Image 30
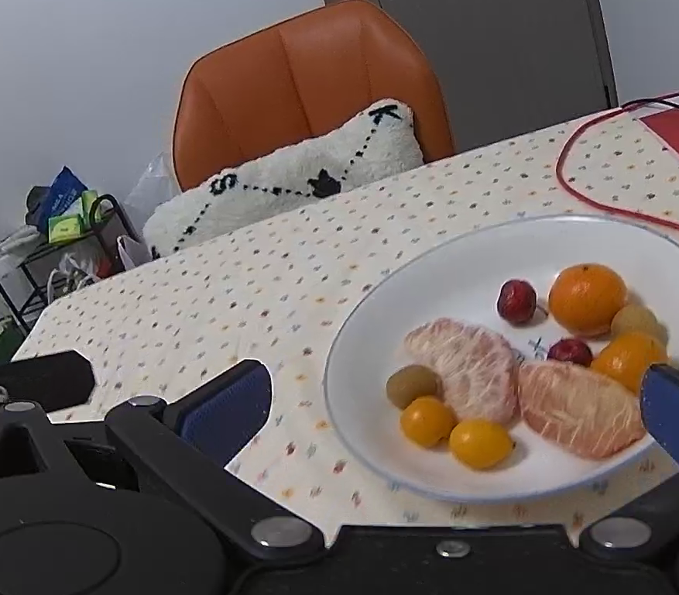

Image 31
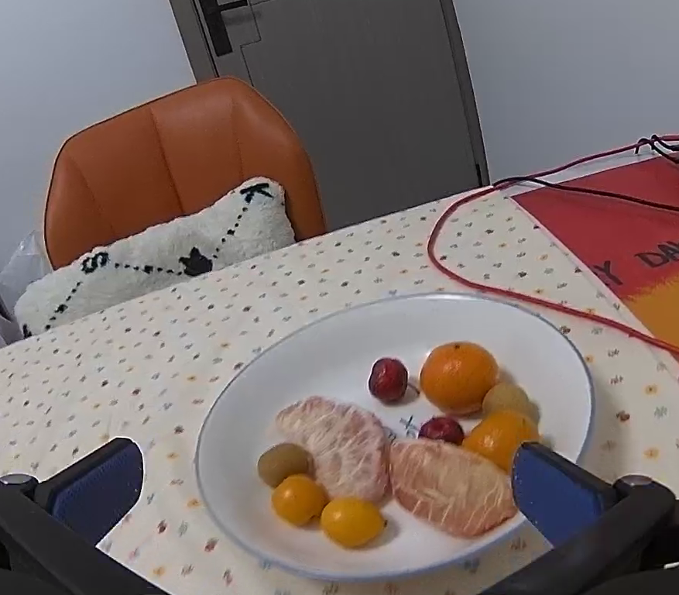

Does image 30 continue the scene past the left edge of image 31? yes
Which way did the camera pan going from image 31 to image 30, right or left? left
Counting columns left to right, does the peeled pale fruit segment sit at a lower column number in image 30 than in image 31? no
